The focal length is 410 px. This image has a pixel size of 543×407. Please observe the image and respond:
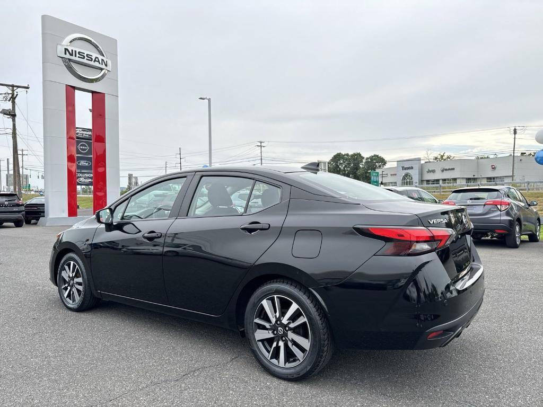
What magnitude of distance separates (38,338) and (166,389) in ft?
5.63

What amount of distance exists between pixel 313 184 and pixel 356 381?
57.5 inches

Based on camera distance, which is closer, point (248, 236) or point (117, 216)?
point (248, 236)

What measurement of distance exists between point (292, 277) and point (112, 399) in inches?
55.1

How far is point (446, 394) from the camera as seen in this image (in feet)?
8.95

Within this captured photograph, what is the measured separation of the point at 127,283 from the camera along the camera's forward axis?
12.9ft

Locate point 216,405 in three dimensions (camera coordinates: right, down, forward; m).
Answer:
(-0.34, 1.26, 2.59)

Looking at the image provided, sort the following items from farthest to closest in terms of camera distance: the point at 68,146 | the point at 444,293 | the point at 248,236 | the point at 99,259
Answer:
the point at 68,146 > the point at 99,259 > the point at 248,236 > the point at 444,293

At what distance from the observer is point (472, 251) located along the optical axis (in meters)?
3.34

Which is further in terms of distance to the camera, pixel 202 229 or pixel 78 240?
pixel 78 240

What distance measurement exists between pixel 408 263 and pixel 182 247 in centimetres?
182

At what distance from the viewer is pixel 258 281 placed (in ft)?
10.1

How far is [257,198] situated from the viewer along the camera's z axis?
10.7 ft

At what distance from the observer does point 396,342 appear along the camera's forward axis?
263 centimetres

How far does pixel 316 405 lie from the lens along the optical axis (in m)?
2.60

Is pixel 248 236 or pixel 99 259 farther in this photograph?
pixel 99 259

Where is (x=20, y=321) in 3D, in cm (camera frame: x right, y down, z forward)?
(-257, 121, 425)

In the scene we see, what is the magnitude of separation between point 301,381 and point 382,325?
74cm

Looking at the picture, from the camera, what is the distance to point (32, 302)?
16.4ft

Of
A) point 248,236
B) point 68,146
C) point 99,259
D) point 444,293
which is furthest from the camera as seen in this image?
point 68,146

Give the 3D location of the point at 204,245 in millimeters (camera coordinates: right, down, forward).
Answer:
(-532, 337, 3318)

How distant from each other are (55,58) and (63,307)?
57.9ft

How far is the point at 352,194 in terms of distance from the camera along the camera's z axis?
128 inches
